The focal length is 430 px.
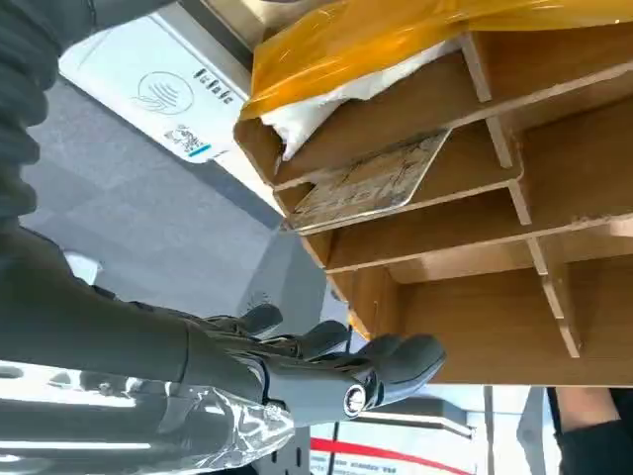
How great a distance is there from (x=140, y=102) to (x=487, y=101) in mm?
183

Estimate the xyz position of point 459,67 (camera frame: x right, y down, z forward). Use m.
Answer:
(0.052, -0.061, 0.154)

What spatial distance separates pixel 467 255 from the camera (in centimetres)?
23.7

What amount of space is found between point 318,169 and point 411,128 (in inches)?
1.72

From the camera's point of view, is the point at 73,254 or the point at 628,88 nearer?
the point at 628,88

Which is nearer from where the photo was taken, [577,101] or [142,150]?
[577,101]

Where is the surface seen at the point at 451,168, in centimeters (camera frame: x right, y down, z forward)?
(5.3, -2.7, 16.8)

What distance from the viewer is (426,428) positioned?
16.762 ft

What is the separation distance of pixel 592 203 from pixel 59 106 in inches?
66.07

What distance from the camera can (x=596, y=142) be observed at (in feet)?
0.53

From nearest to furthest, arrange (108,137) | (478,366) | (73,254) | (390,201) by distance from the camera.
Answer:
1. (390,201)
2. (478,366)
3. (108,137)
4. (73,254)

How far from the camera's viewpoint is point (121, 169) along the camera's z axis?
5.709 ft

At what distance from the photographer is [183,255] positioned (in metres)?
2.42

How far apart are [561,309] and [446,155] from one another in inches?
3.29

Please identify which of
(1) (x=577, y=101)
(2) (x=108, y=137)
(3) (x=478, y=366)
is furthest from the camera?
(2) (x=108, y=137)

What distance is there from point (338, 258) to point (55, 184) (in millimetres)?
2079

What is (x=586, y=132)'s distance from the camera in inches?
6.54

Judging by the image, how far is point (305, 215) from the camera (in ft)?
0.50

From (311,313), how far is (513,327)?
1.21m

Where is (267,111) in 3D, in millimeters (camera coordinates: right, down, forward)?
(-21, -53, 182)

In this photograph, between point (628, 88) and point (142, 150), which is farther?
point (142, 150)

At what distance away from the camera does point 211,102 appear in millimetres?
231

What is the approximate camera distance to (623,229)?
7.26 inches
